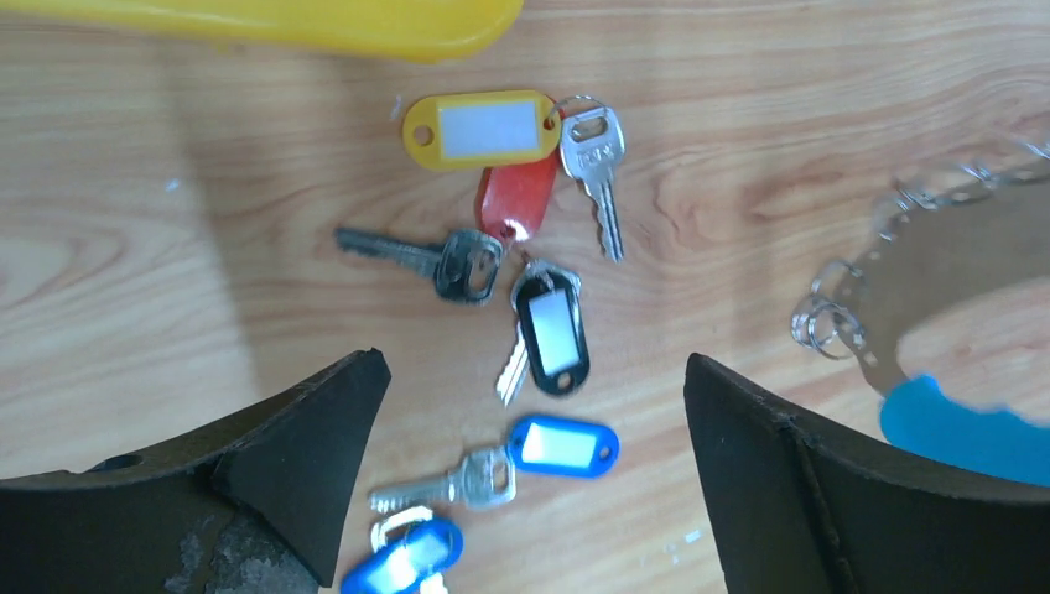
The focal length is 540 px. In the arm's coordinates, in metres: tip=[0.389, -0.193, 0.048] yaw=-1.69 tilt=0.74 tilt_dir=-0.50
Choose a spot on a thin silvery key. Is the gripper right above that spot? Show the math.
Thin silvery key: pixel (472, 485)
Going straight down, the gripper lands at: (492, 328)
Offset right in the picture ≈ -0.008 m
Offset up in the picture ≈ -0.059 m
Picture right, in the arm's axes = (cos(yaw), sin(yaw)) = (cos(-1.69), sin(-1.69)) = (-0.119, -0.993)
Picture up, in the arm's axes = (-sin(yaw), cos(yaw)) = (0.993, -0.119)
Move = offset right · picture right + offset up · picture up = -0.008 · (-0.119, -0.993) + (-0.059) · (0.993, -0.119) = (-0.058, 0.015) m
Goal = tip + move = (0.389, -0.193) + (-0.058, 0.015) = (0.331, -0.178) m
Length of the move = √((-0.058)² + 0.015²) = 0.060 m
Lined up (within 0.02 m)? 0.060 ≥ 0.02, so no
